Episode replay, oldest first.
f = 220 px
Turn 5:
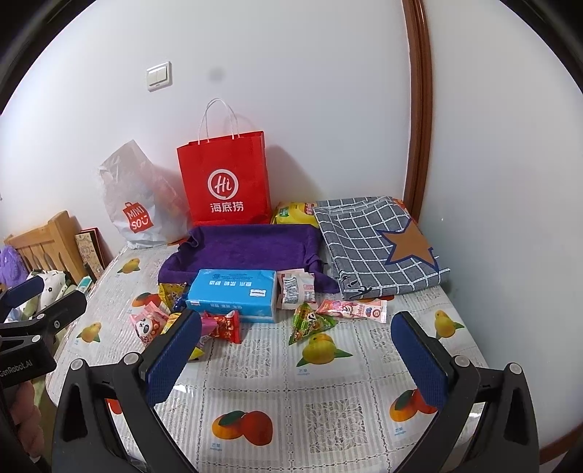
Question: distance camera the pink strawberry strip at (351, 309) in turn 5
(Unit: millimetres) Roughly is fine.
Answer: About 362 mm from the camera.

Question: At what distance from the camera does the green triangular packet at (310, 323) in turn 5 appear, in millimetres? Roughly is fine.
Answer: The green triangular packet at (310, 323) in turn 5 sits about 334 mm away.

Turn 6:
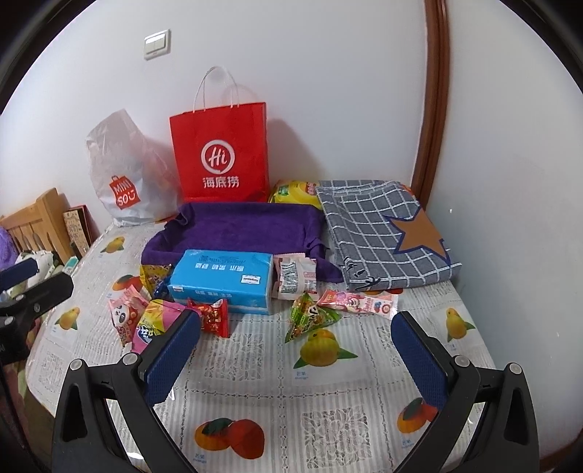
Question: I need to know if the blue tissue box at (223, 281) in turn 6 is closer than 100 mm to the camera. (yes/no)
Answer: no

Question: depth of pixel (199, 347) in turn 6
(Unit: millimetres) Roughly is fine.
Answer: It's 272 mm away.

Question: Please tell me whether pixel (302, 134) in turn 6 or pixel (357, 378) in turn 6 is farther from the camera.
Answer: Looks like pixel (302, 134) in turn 6.

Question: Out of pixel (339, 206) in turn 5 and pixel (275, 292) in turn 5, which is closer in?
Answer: Going with pixel (275, 292) in turn 5.

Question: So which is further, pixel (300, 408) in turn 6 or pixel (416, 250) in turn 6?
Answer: I'd go with pixel (416, 250) in turn 6.

